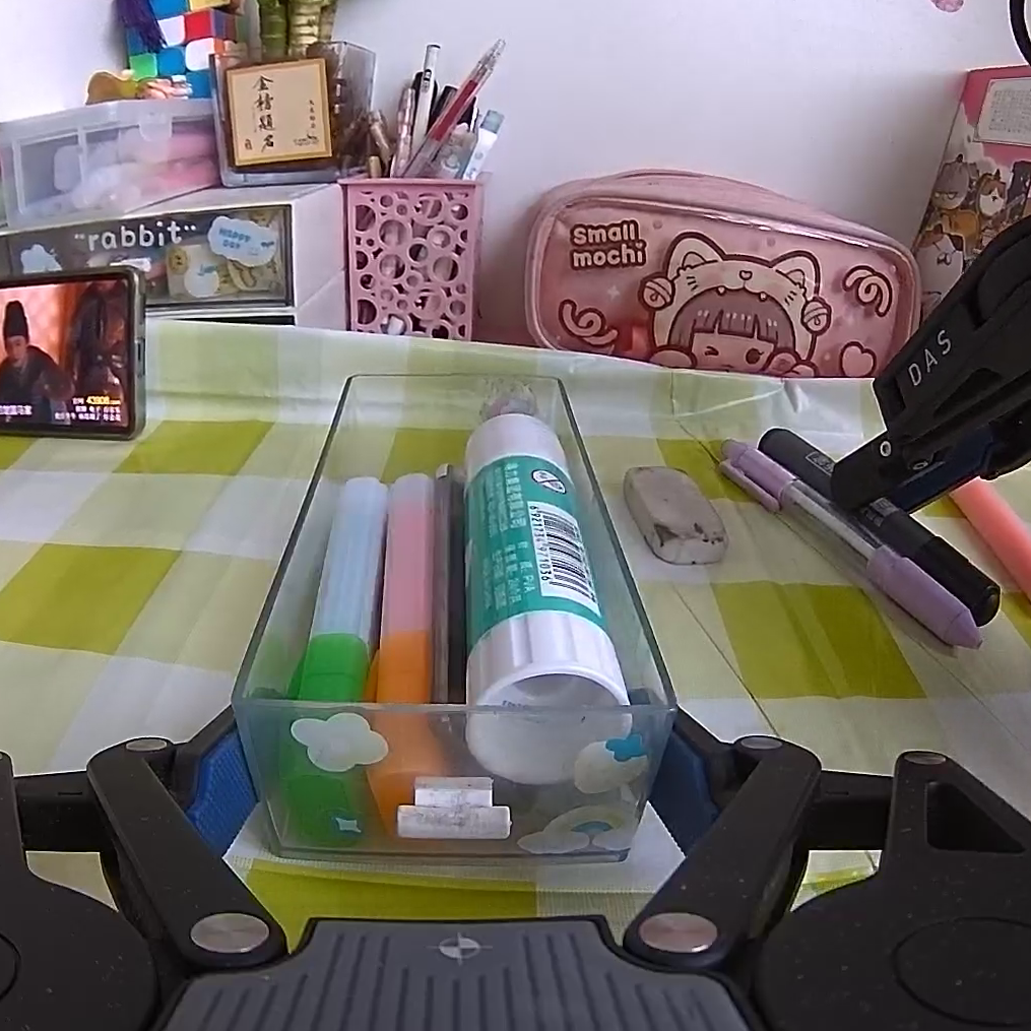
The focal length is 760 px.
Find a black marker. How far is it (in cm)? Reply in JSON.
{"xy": [880, 519], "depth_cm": 22.9}
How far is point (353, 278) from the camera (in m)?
0.387
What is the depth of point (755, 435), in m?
0.319
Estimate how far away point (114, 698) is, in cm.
17.2
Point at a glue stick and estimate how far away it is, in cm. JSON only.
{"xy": [541, 656], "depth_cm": 11.8}
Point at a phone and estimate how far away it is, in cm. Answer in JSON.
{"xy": [34, 353], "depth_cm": 29.9}
